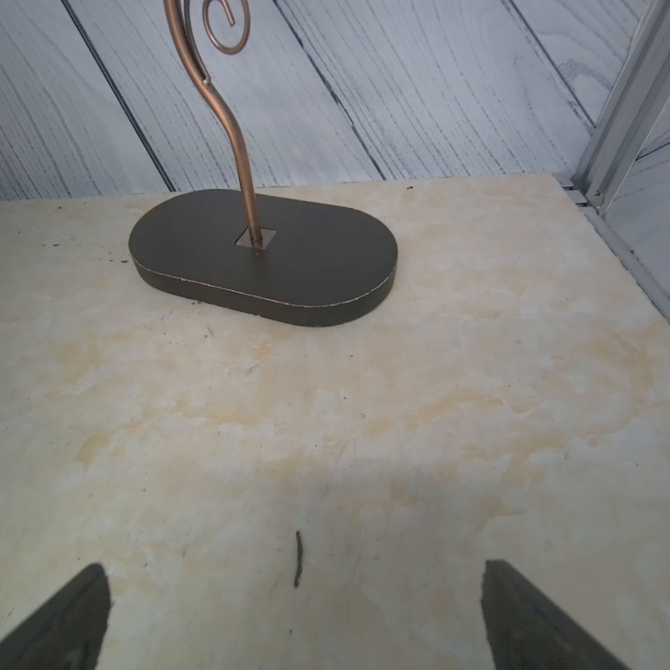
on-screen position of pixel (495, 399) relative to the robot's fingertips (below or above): Above.
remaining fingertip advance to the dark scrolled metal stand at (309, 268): 18.9 centimetres.
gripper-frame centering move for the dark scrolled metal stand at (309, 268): Right by 0.4 centimetres, up by 2.2 centimetres.
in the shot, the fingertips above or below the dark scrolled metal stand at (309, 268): Below.
